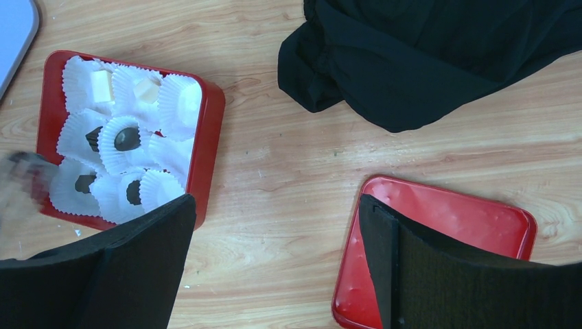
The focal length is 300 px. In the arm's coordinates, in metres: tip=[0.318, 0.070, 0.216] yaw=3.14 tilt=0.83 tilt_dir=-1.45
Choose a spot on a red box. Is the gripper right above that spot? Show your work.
Red box: pixel (53, 112)
Where the gripper would land: (306, 172)
Gap right in the image: about -0.285 m
Gap up in the image: about 0.070 m
Image right, in the arm's axes = (cos(yaw), sin(yaw)) = (cos(3.14), sin(3.14)) = (-1.000, 0.002)
Image up, in the arm's axes = (-sin(yaw), cos(yaw)) = (-0.002, -1.000)
Move = gap right * image right + gap up * image up = -0.285 * (-1.000, 0.002) + 0.070 * (-0.002, -1.000) = (0.285, -0.071) m
Target = tip + move = (0.318, 0.070) + (0.285, -0.071) = (0.603, -0.001) m
Length of the move = sqrt(0.285^2 + (-0.071)^2) = 0.294 m
Lined up (within 0.02 m)? 0.294 >= 0.02, so no
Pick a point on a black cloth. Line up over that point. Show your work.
Black cloth: pixel (409, 57)
Where the gripper would land: (306, 172)
Gap right in the image: about 0.093 m
Gap up in the image: about 0.103 m
Image right, in the arm's axes = (cos(yaw), sin(yaw)) = (cos(3.14), sin(3.14)) = (-1.000, 0.002)
Image up, in the arm's axes = (-sin(yaw), cos(yaw)) = (-0.002, -1.000)
Move = gap right * image right + gap up * image up = 0.093 * (-1.000, 0.002) + 0.103 * (-0.002, -1.000) = (-0.093, -0.103) m
Target = tip + move = (0.318, 0.070) + (-0.093, -0.103) = (0.225, -0.033) m
Length of the move = sqrt((-0.093)^2 + (-0.103)^2) = 0.139 m
Lined up to begin with (within 0.02 m)? 0.139 >= 0.02, so no
